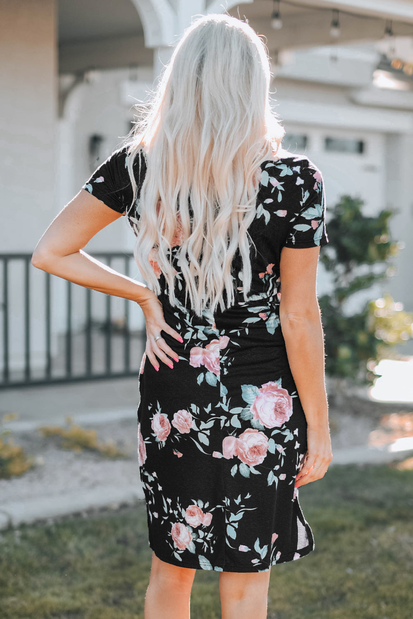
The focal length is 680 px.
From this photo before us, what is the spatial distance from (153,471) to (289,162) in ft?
2.76

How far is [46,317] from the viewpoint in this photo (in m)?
5.51

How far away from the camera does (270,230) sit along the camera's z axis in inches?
60.3

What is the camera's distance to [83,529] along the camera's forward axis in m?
3.15

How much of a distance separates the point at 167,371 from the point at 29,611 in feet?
4.38

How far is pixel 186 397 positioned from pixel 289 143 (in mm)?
7818

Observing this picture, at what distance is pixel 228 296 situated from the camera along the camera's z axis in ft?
5.11

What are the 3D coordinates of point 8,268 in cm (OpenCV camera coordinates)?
(-178, -37, 609)

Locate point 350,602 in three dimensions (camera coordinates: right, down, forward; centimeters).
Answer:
(56, 113, 263)

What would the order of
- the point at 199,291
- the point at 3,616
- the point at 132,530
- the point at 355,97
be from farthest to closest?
the point at 355,97 → the point at 132,530 → the point at 3,616 → the point at 199,291

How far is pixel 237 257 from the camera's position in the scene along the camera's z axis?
1.56 metres

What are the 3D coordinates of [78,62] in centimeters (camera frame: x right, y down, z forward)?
(-150, -290, 797)

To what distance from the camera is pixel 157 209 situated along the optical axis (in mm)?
1604

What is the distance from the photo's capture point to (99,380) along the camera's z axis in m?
5.52

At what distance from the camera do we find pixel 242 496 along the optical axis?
5.35ft

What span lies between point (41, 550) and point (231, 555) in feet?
5.11

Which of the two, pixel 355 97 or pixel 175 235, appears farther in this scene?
pixel 355 97

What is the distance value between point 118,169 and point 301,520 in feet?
3.26

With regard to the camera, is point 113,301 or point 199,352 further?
point 113,301

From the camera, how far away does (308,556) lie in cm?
302

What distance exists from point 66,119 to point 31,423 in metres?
4.77

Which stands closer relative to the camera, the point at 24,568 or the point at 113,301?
the point at 24,568

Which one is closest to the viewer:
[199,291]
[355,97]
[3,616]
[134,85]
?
[199,291]
